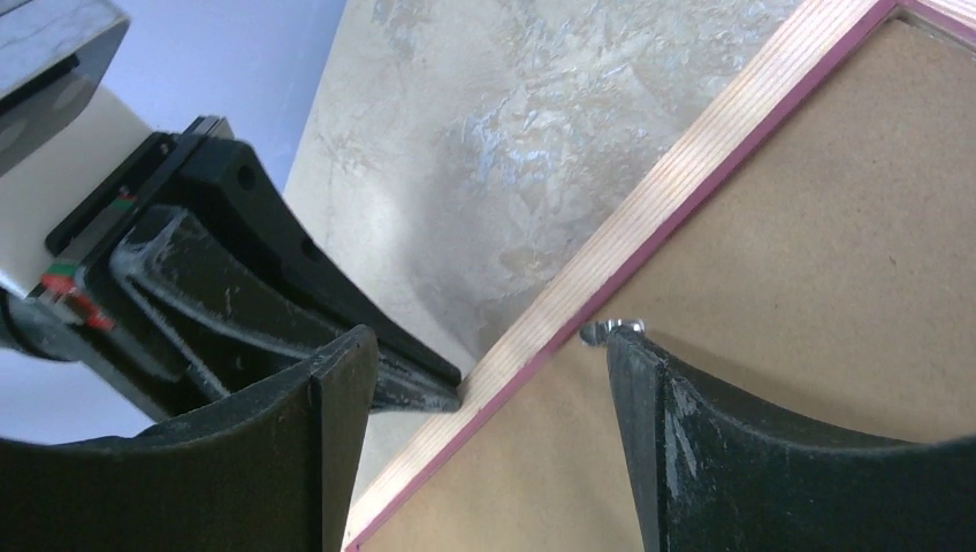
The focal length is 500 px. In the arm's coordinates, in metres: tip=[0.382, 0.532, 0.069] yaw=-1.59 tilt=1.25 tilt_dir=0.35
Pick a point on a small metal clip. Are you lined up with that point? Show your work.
Small metal clip: at (594, 332)
Spot straight below the gripper: (573, 342)
Error right in the image ≈ 0.010 m
Error up in the image ≈ 0.002 m
Image right, in the arm's axes = (cos(yaw), sin(yaw)) = (cos(-1.59), sin(-1.59)) = (-0.019, -1.000)
Image up, in the arm's axes = (-sin(yaw), cos(yaw)) = (1.000, -0.019)
Move = error right · image right + error up · image up = 0.010 · (-0.019, -1.000) + 0.002 · (1.000, -0.019) = (0.002, -0.010) m
Target = tip + move = (0.382, 0.532) + (0.002, -0.010) = (0.384, 0.522) m
Distance to move = √(0.002² + (-0.010)²) = 0.010 m
Lined up (within 0.02 m)? 0.010 < 0.02, so yes
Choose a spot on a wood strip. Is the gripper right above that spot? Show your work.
Wood strip: at (828, 25)
Spot straight below the gripper: (573, 342)
Error right in the image ≈ 0.088 m
Error up in the image ≈ 0.075 m
Image right, in the arm's axes = (cos(yaw), sin(yaw)) = (cos(-1.59), sin(-1.59)) = (-0.019, -1.000)
Image up, in the arm's axes = (-sin(yaw), cos(yaw)) = (1.000, -0.019)
Move = error right · image right + error up · image up = 0.088 · (-0.019, -1.000) + 0.075 · (1.000, -0.019) = (0.073, -0.089) m
Target = tip + move = (0.382, 0.532) + (0.073, -0.089) = (0.455, 0.443) m
Distance to move = √(0.073² + (-0.089)²) = 0.115 m
Lined up (within 0.02 m)? 0.115 ≥ 0.02, so no
